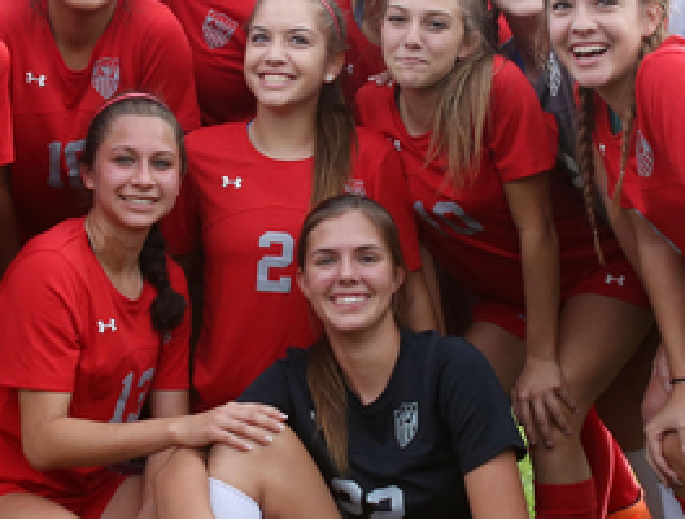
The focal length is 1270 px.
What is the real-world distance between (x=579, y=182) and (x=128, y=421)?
153 cm

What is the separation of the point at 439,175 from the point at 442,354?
737 mm

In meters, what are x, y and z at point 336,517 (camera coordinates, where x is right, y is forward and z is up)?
(-0.02, 3.29, -0.67)

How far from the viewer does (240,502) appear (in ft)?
10.3

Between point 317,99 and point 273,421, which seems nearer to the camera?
point 273,421

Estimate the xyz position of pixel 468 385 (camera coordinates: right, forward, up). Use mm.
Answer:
(323, 3308, -325)

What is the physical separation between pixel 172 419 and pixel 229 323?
51cm

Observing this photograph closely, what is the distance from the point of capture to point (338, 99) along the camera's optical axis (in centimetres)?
408

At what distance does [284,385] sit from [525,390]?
33.1 inches

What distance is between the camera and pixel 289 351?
11.4 ft

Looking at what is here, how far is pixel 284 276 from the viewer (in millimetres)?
3827

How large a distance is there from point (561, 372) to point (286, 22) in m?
1.36

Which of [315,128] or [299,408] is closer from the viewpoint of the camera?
[299,408]

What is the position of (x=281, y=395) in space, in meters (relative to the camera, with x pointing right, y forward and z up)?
(-0.17, 3.40, -0.37)

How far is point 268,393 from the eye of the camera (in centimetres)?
340

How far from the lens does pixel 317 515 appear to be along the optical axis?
3.25m

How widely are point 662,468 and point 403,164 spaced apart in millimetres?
1212

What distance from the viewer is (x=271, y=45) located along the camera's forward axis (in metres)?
3.89

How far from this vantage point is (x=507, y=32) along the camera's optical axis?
453cm

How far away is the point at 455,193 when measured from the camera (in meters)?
3.89
